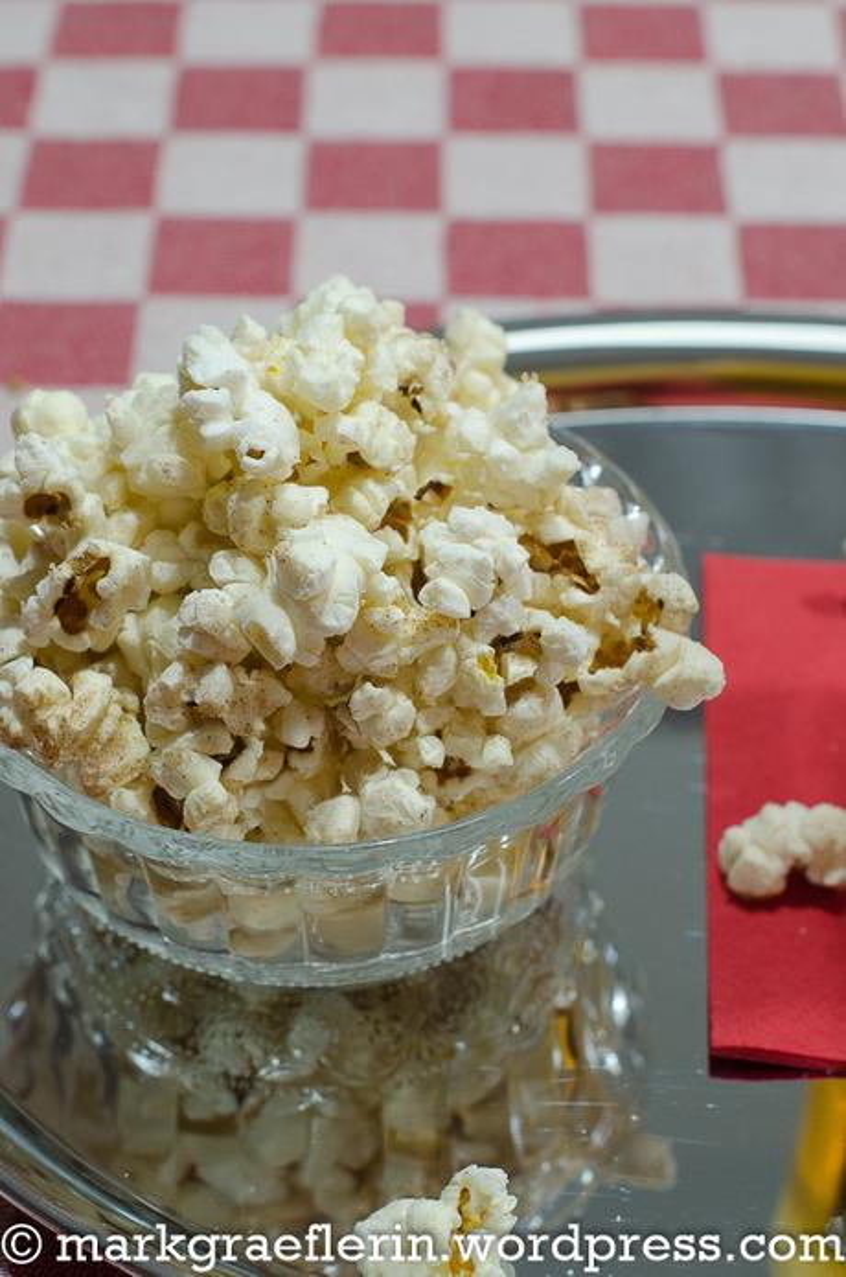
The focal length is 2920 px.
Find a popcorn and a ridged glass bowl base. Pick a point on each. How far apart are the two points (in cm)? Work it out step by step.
Popcorn: at (87, 597), depth ≈ 47.4 cm
Ridged glass bowl base: at (315, 902), depth ≈ 48.9 cm
Difference across the image ≈ 6.3 cm
Depth difference = 48.9 - 47.4 = 1.5 cm
Total distance = √(difference across the image² + depth difference²) = √(6.3² + 1.5²) = 6.5 cm
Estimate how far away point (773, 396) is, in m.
0.643
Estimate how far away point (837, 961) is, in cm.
53.0
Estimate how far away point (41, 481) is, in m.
0.479
